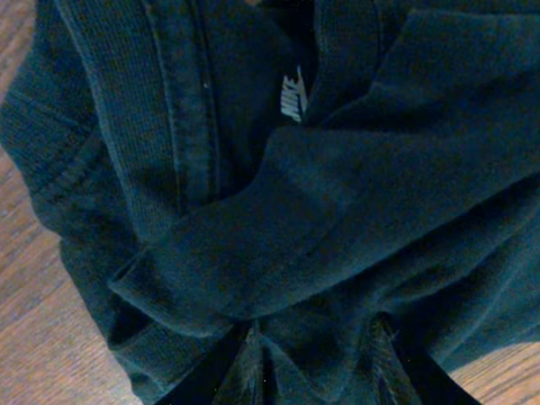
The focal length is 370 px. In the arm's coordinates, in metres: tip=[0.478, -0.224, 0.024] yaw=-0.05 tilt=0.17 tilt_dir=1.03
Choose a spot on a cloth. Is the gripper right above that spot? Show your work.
Cloth: at (456, 206)
Spot straight below the gripper: (316, 328)
Gap right in the picture ≈ 0.032 m
Gap up in the picture ≈ 0.036 m
Picture right, in the arm's axes = (cos(yaw), sin(yaw)) = (cos(-0.05), sin(-0.05)) = (0.999, -0.050)
Picture up, in the arm's axes = (-sin(yaw), cos(yaw)) = (0.050, 0.999)
Move = gap right × picture right + gap up × picture up = 0.032 × (0.999, -0.050) + 0.036 × (0.050, 0.999) = (0.034, 0.034) m
Goal = tip + move = (0.478, -0.224) + (0.034, 0.034) = (0.512, -0.190) m
Distance to move = √(0.034² + 0.034²) = 0.048 m
Lined up (within 0.02 m)? 0.048 ≥ 0.02, so no
